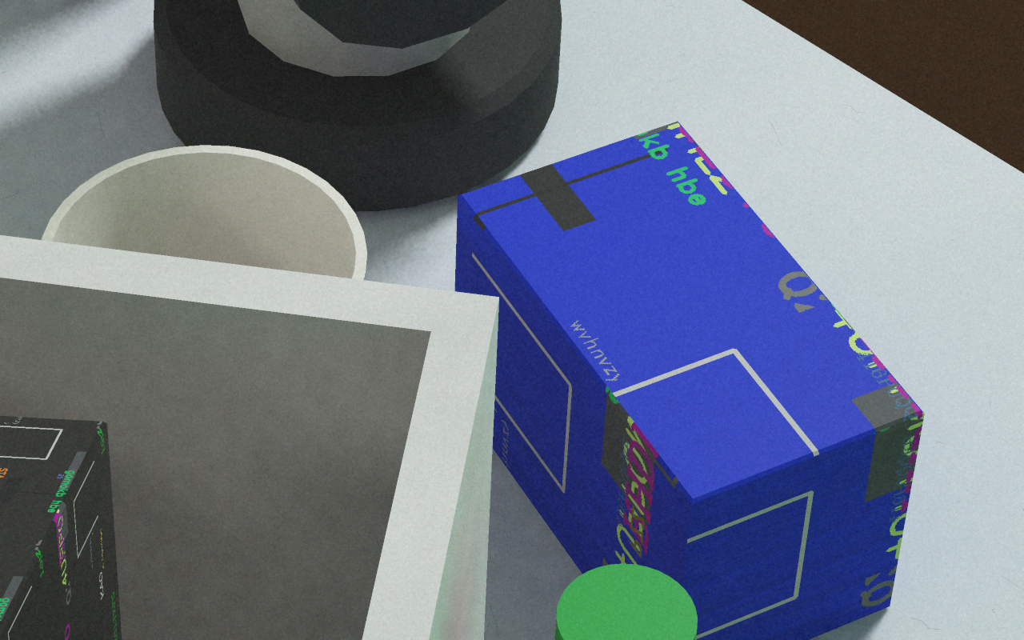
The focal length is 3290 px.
Say the depth of pixel (475, 158). Answer: Approximately 1.01 m.
What's the camera's distance to pixel (618, 534)? Answer: Approximately 0.88 m.
For pixel (32, 34) and pixel (281, 383), how much farther from the camera is the first? Answer: Approximately 0.31 m.
